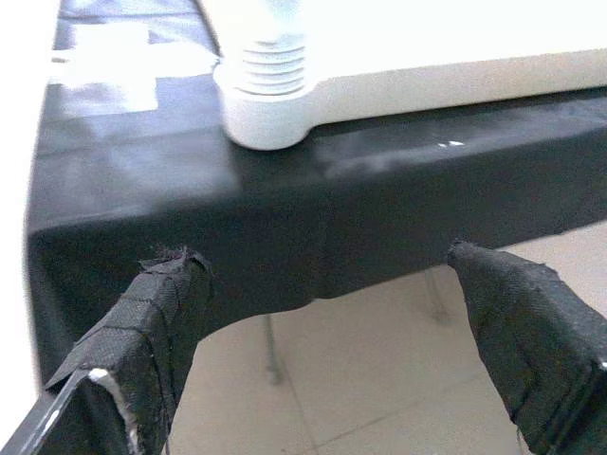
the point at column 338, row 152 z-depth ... 9.9 in.
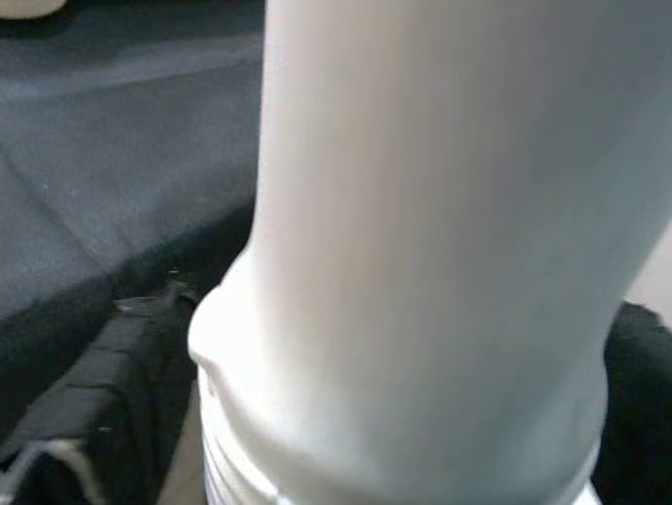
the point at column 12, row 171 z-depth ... 5.9 in.
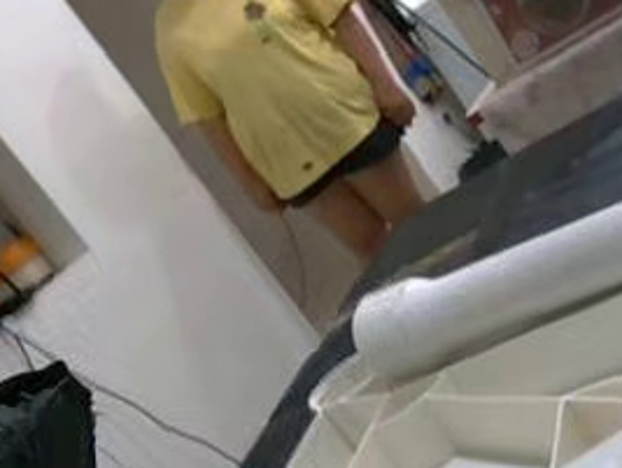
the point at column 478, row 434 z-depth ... 16.2 in.
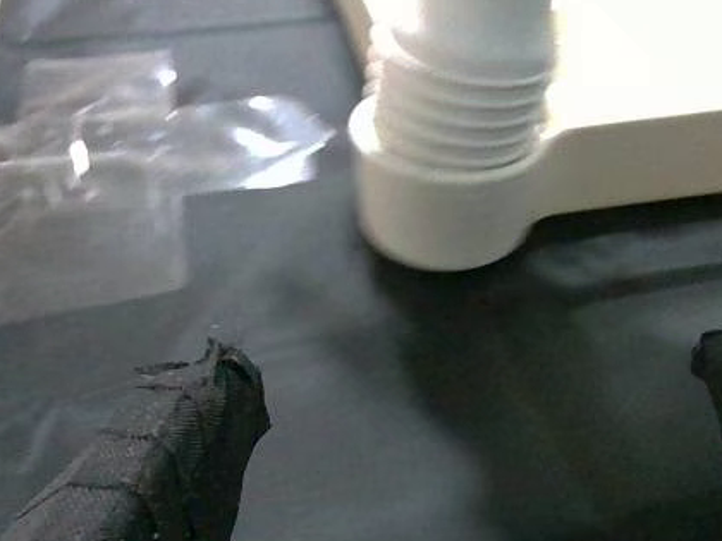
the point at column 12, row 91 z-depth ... 10.8 in.
